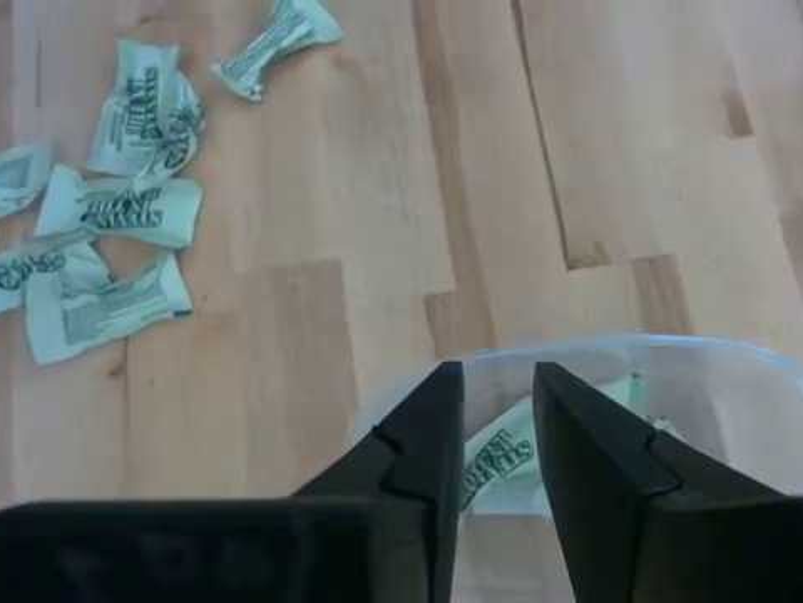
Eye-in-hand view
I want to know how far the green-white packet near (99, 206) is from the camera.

218 mm.

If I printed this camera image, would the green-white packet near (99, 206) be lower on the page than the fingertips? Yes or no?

No.

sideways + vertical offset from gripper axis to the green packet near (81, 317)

Move 156 mm left and 24 mm down.

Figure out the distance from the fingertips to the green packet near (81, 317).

Approximately 185 mm.

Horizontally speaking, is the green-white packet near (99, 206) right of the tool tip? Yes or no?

No.

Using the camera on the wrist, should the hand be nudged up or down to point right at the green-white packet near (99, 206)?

Move the hand up.

